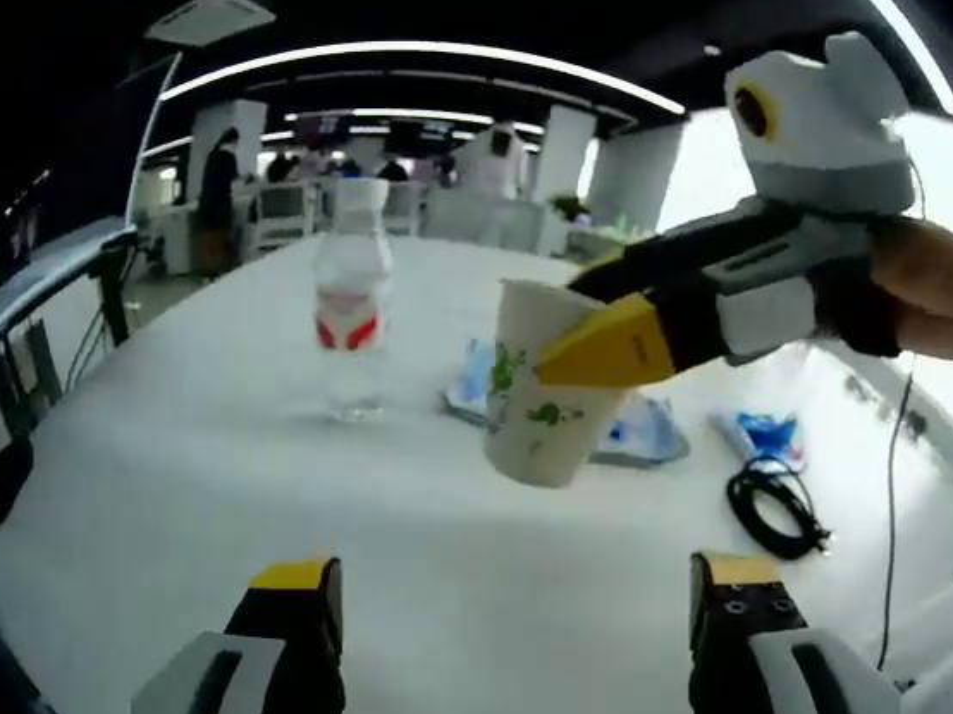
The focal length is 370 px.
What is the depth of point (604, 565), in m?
0.203
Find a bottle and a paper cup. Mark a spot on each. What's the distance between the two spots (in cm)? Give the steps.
Bottle: pixel (355, 252), depth ≈ 20.1 cm
Paper cup: pixel (546, 429), depth ≈ 14.6 cm
Difference across the image ≈ 15.3 cm
Depth difference = 20.1 - 14.6 = 5.5 cm
Total distance = sqrt(difference across the image^2 + depth difference^2) = sqrt(15.3^2 + 5.5^2) = 16.3 cm
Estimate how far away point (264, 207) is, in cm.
195.1
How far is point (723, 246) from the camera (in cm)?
13.4
